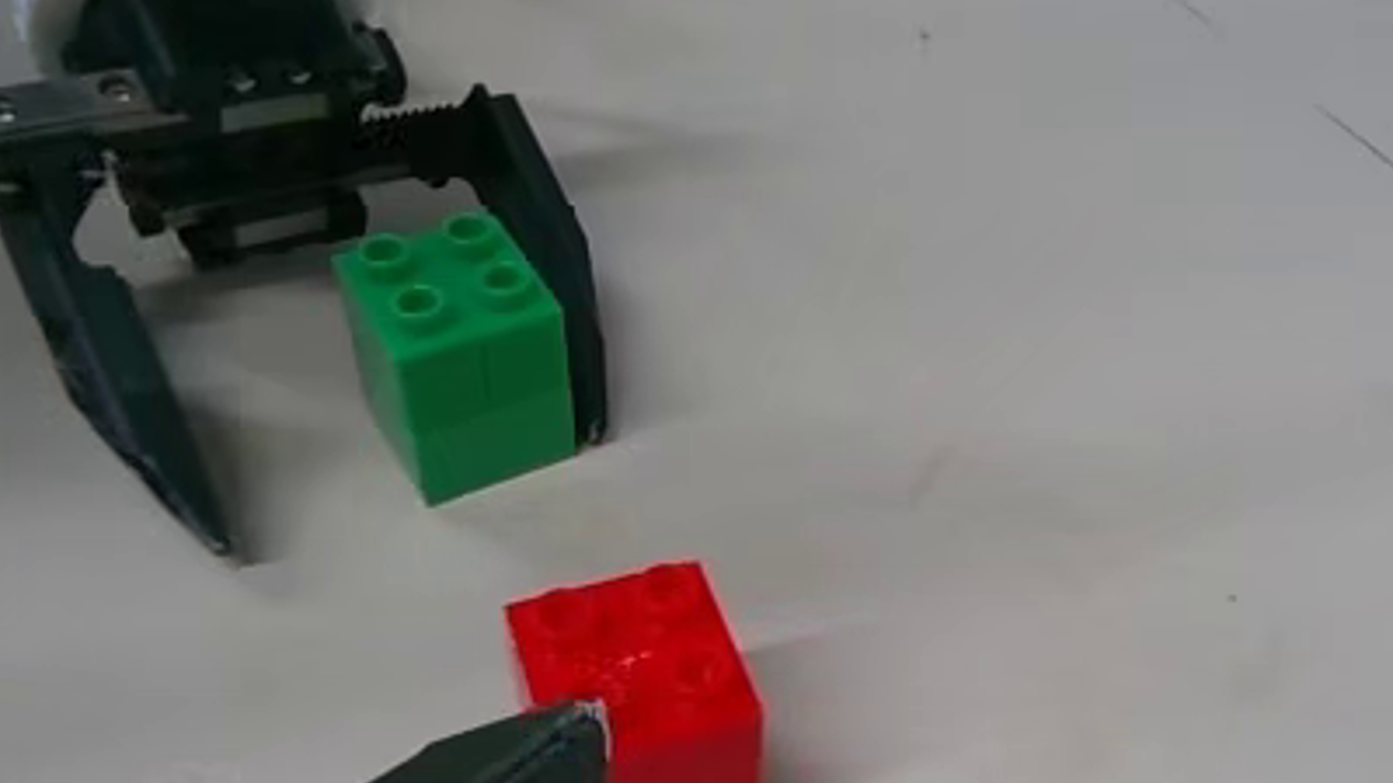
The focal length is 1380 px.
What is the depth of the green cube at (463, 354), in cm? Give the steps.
True size ≈ 4.6 cm
Edges: (435, 231), (493, 482)
Size in the image = √((493 - 435)² + (482 - 231)²) = 258 px
Distance = focal length × true size / size in the image = 1380 × 4.6 / 258 = 24.6 cm
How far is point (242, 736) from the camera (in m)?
0.216
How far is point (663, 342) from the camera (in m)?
0.285
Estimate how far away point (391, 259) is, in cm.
24.2
